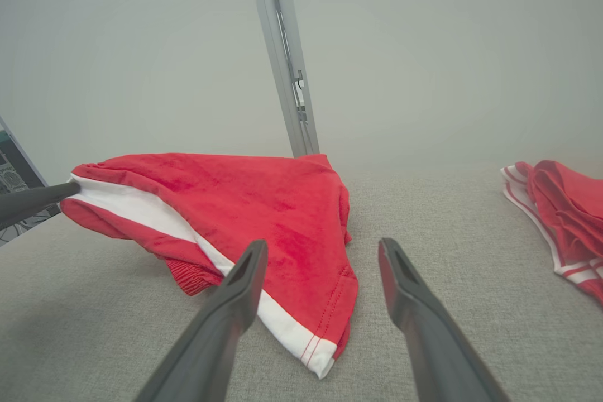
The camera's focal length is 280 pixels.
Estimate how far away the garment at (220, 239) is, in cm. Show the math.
True size ≈ 15.1 cm
Edges: (187, 292), (273, 158)
Size in the image = √((273 - 187)² + (292 - 158)²) = 159 px
Distance from the camera = focal length × true size / size in the image = 280 × 15.1 / 159 = 26.6 cm
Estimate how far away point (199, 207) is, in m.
0.248
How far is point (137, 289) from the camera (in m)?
0.263
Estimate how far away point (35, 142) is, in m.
0.869
